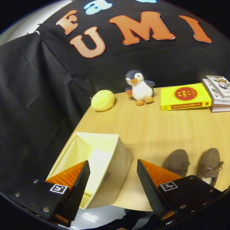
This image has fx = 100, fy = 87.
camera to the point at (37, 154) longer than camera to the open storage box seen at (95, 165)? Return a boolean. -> True
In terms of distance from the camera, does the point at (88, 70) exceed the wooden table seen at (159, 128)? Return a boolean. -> True
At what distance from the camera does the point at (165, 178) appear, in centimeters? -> Estimated at 8.1cm.
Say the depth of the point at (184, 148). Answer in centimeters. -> It's roughly 31.0cm from the lens.
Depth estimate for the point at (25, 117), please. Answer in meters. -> 0.668m or so.
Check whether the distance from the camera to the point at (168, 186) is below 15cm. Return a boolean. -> True
